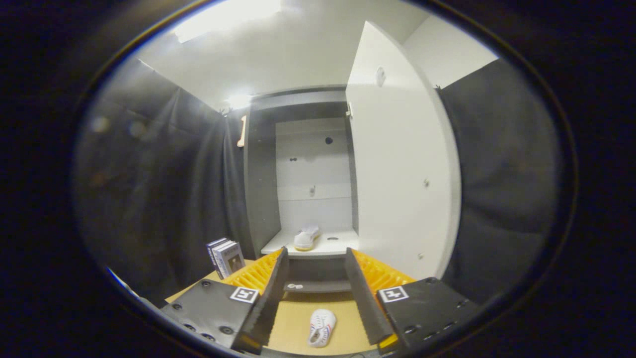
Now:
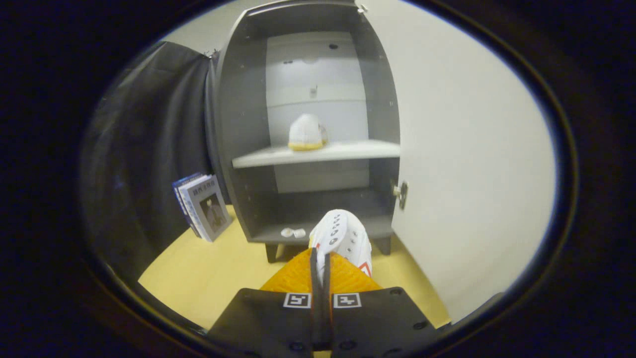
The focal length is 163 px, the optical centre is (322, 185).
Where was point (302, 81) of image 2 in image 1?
[304, 180]
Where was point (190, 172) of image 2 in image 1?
[215, 233]
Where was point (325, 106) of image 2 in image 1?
[320, 202]
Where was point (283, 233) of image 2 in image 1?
[289, 286]
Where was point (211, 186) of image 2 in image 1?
[236, 250]
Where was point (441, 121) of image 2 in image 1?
[371, 247]
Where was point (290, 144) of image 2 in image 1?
[294, 246]
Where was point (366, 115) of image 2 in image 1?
[351, 208]
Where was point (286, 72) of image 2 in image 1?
[292, 170]
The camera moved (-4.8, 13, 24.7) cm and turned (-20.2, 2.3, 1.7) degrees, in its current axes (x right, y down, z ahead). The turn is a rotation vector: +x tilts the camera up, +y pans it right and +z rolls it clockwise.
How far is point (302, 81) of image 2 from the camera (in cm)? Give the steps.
In image 1: (304, 180)
Lens distortion: too large to triangulate
Depth ≈ 45.2 cm
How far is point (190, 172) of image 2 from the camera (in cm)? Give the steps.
In image 1: (215, 233)
Lens distortion: too large to triangulate
Depth ≈ 64.0 cm
